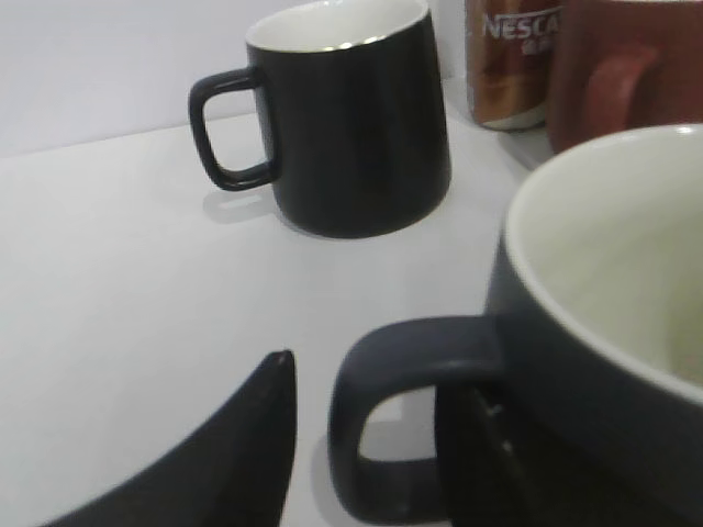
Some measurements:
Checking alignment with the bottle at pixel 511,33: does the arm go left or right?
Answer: right
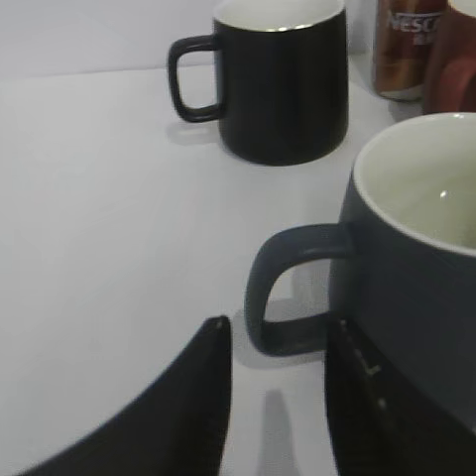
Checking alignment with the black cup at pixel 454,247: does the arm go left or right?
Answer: right
